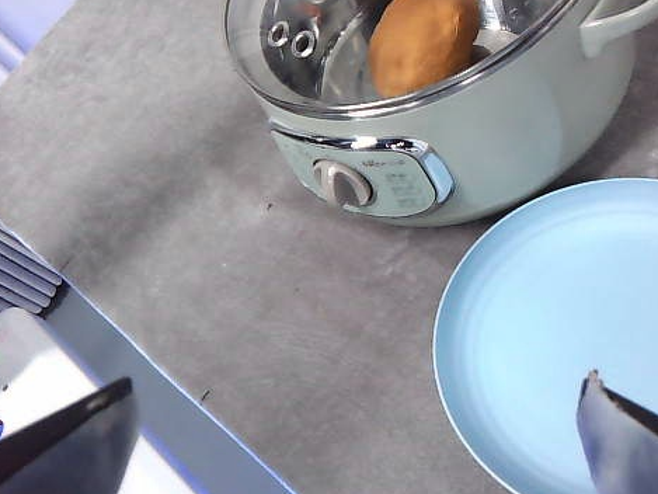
Query: If you measured from the camera, would the spot at (91, 197) or the potato located at (423, 30) be closer?
Result: the potato located at (423, 30)
Query: Tell me the distance from the viewpoint to the spot at (622, 278). Use inches.
Result: 14.5 inches
Query: What is the distance between the potato located at (423, 30) and the spot at (91, 197), measured point to point (inches)?
Result: 14.8 inches
Query: Is the spot at (578, 233) farther from the camera than the spot at (133, 93), or is it the other way around?
Result: the spot at (133, 93)
Query: the depth at the spot at (396, 455) (inches)?
Result: 14.9 inches
Query: The spot at (17, 4) is how far from the camera (inches)?
Result: 51.6 inches
Query: How far from the camera would you say the spot at (564, 320) is (inches)?
Result: 14.6 inches
